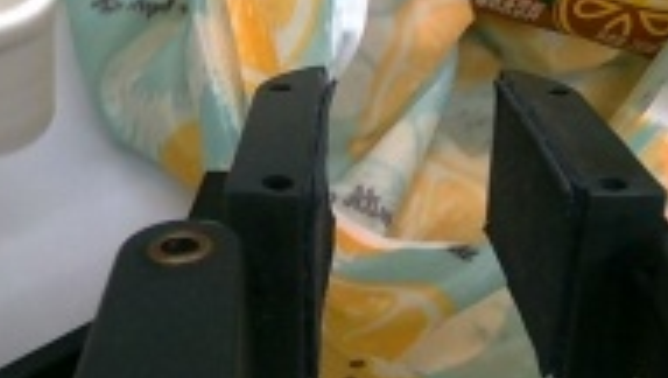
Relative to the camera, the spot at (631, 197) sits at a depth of 7.7 centimeters.
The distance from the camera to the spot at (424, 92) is 16.5 centimeters.
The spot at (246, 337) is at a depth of 6.9 centimeters.
